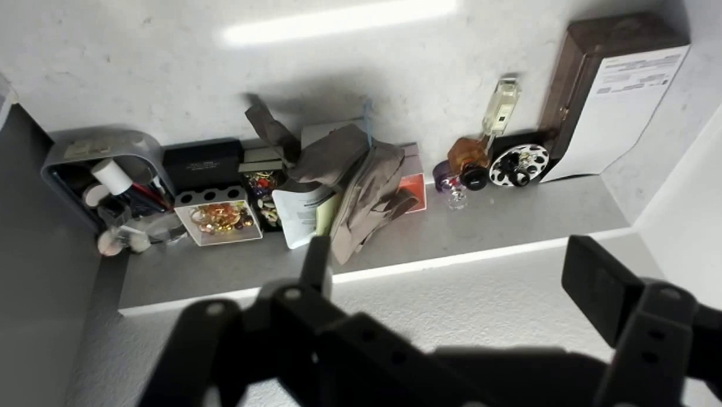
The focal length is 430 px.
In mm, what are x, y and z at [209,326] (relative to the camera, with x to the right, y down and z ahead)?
(-35, 29, 101)

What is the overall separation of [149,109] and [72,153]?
119mm

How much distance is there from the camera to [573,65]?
1.809ft

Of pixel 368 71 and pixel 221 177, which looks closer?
pixel 368 71

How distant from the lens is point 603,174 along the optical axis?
2.450ft

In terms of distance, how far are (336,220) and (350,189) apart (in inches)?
1.92

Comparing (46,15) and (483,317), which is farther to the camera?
(483,317)

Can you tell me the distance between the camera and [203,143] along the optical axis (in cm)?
63.7

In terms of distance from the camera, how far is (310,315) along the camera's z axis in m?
0.105

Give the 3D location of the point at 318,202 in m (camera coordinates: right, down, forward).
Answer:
(-0.060, -0.002, 0.613)

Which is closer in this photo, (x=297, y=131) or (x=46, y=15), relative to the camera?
(x=46, y=15)

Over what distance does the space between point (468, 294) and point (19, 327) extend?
595mm

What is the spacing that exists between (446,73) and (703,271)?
44.5 cm

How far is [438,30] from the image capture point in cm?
53.8

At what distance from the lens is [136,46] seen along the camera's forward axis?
507mm

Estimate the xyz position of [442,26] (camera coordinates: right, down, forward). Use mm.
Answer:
(101, -218, 534)

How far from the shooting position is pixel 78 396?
62.7cm

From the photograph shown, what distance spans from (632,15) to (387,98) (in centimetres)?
32.9

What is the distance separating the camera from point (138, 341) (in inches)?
26.29

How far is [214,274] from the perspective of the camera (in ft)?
2.323

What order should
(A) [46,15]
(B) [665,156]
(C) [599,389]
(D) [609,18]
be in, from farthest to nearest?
(B) [665,156] > (D) [609,18] > (A) [46,15] > (C) [599,389]

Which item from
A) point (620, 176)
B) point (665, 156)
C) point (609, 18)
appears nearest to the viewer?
point (609, 18)

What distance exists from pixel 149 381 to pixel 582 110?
2.031ft
